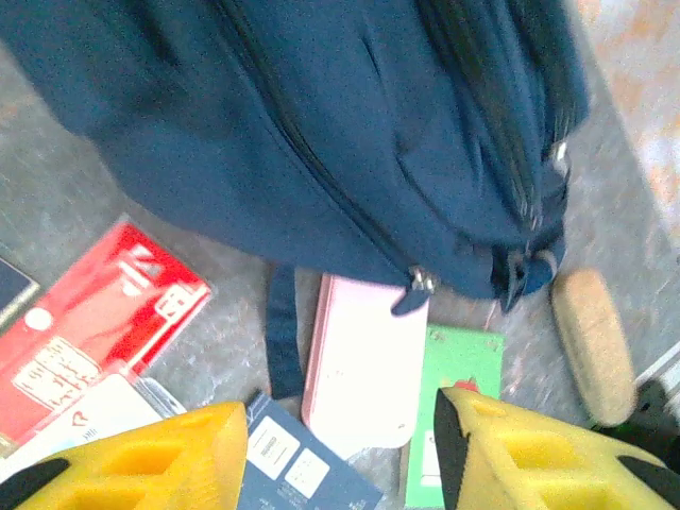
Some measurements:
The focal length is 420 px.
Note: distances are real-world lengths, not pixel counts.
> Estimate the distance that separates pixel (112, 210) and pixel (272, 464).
approx 21.4 cm
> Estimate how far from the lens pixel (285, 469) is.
Approximately 30.1 cm.
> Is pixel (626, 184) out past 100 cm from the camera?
No.
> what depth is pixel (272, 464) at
Somewhere near 29.9 cm.
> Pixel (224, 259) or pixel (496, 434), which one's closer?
Pixel (496, 434) is nearer.
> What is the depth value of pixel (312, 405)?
Depth: 30.1 cm.
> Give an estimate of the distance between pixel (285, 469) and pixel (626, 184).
roughly 52.2 cm
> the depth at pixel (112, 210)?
Maybe 29.3 cm.
